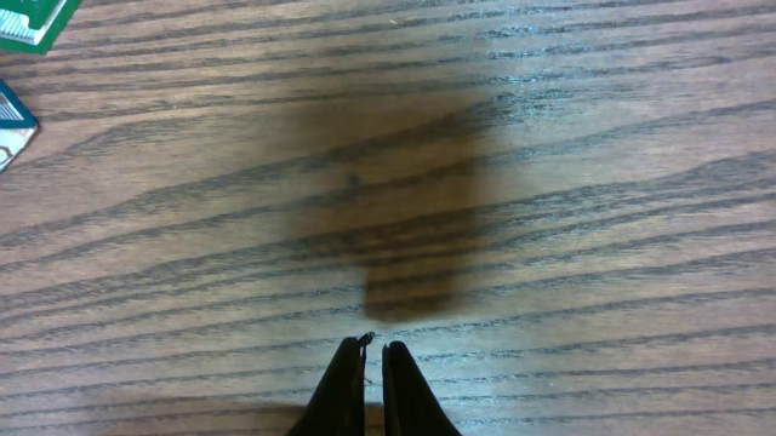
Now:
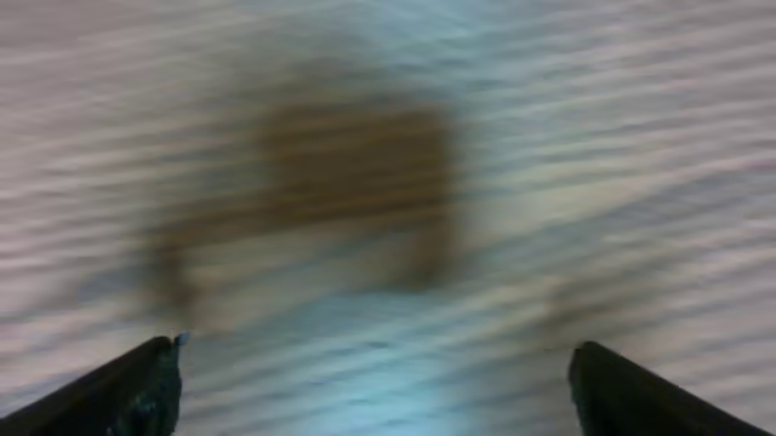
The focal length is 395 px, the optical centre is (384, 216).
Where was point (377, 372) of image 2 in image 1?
out of view
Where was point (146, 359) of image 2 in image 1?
on the gripper
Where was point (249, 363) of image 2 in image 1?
[646, 229]
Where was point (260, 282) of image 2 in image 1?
[694, 130]
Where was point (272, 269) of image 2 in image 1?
[716, 114]
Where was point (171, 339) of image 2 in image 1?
on the gripper
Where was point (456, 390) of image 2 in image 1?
out of view
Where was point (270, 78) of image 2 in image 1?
out of view
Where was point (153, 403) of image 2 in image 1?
on the gripper
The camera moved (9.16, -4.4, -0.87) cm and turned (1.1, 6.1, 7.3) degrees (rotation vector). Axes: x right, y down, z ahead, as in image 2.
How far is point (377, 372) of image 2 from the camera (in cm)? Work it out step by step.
Same point in image 1: out of view, so can't triangulate
Depth by eye ~ 11.1 cm
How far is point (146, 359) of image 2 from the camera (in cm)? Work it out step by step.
Same point in image 1: it moves with the camera, so can't triangulate
Depth by eye ~ 8.2 cm
